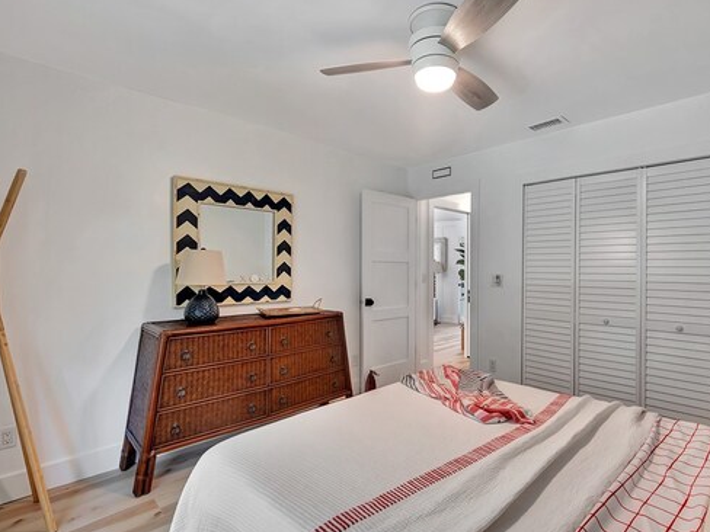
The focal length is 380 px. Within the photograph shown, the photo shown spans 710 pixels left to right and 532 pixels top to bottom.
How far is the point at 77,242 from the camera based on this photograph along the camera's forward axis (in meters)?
2.46

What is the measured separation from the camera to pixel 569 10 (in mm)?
1573

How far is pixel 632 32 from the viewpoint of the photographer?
1.69m

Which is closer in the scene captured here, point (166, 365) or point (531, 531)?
point (531, 531)

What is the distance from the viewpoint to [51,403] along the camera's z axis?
7.85ft

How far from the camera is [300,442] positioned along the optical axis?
1470mm

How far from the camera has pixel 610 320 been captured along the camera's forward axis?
2.73 metres

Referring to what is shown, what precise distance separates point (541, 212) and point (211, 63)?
2.64 meters

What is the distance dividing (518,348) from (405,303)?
1.27 metres

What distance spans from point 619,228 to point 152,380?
129 inches

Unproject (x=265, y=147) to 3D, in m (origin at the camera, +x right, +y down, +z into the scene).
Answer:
(-0.70, -0.96, 3.18)

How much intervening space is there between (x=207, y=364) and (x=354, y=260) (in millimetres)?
1761

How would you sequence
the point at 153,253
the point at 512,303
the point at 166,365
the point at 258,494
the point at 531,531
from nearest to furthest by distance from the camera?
the point at 531,531 → the point at 258,494 → the point at 166,365 → the point at 153,253 → the point at 512,303

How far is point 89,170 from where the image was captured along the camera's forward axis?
98.0 inches

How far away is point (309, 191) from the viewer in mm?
3461

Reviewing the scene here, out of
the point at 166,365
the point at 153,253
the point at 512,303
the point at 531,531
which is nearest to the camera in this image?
the point at 531,531

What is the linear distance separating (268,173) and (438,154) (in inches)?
65.3

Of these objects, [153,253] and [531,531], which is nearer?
[531,531]

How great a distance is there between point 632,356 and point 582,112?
6.00ft

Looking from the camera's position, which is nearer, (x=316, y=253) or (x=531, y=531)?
(x=531, y=531)

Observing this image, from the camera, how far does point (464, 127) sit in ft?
9.73

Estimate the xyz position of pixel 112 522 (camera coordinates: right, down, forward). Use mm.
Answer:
(-1182, 1272, 2029)

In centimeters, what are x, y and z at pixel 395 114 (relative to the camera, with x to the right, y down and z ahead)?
(30, -110, 274)
